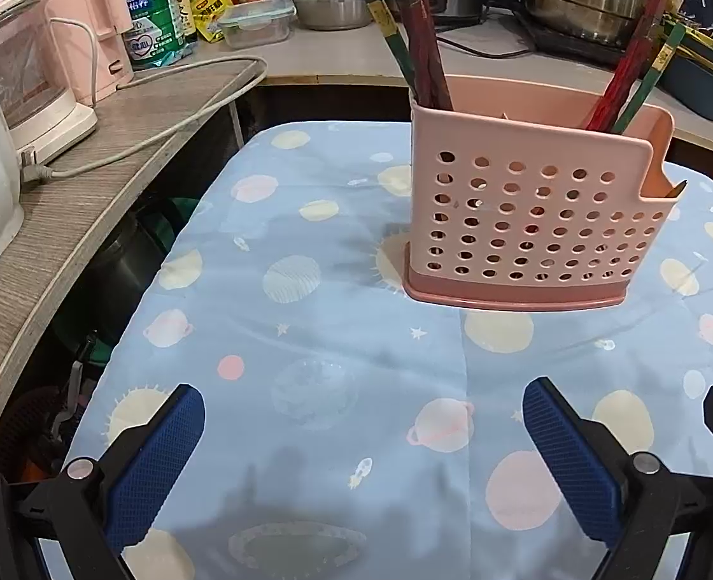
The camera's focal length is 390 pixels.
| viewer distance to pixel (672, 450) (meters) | 0.18 |
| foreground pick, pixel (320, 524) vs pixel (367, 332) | pixel (320, 524) |
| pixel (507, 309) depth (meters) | 0.27 |
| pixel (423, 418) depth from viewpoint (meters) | 0.23 |
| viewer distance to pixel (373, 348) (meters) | 0.26 |
